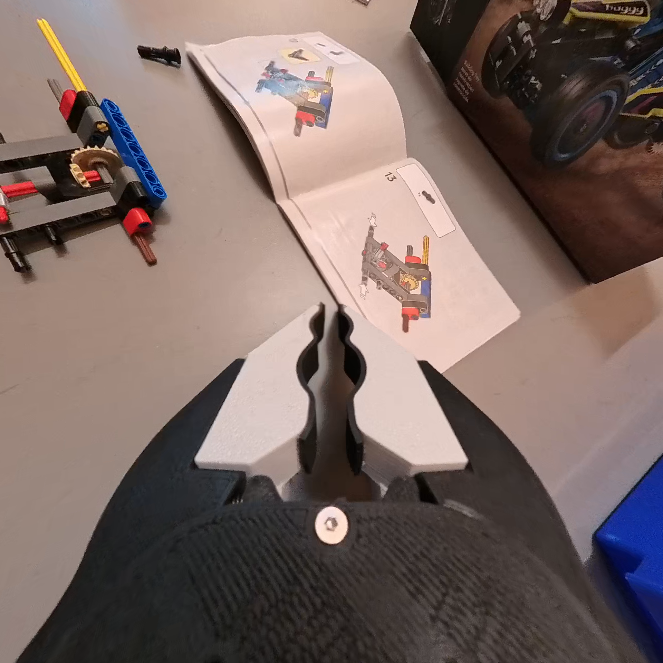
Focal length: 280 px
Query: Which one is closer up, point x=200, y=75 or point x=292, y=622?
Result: point x=292, y=622
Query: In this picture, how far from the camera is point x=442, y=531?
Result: 4.9cm
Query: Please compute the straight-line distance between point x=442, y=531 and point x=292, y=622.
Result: 2.7cm
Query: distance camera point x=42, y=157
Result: 13.3cm
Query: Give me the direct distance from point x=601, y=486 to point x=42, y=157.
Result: 34.0cm
